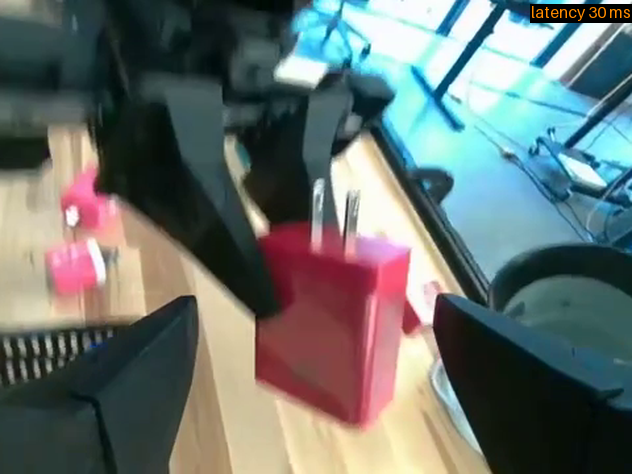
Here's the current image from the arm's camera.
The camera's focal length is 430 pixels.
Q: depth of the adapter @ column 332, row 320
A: The camera is separated from the adapter @ column 332, row 320 by 5.0 in.
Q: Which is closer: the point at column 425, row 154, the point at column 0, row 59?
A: The point at column 425, row 154 and the point at column 0, row 59 differ in depth, and the closer of them is the point at column 0, row 59.
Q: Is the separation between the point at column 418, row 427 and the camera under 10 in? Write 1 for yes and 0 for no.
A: 0
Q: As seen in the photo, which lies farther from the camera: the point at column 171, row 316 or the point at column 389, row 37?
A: Of the point at column 171, row 316 and the point at column 389, row 37, the camera is farther from the point at column 389, row 37.
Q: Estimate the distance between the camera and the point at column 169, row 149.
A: The point at column 169, row 149 sits 5.2 in from the camera.
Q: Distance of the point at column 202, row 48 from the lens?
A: The depth of the point at column 202, row 48 is 5.8 in.
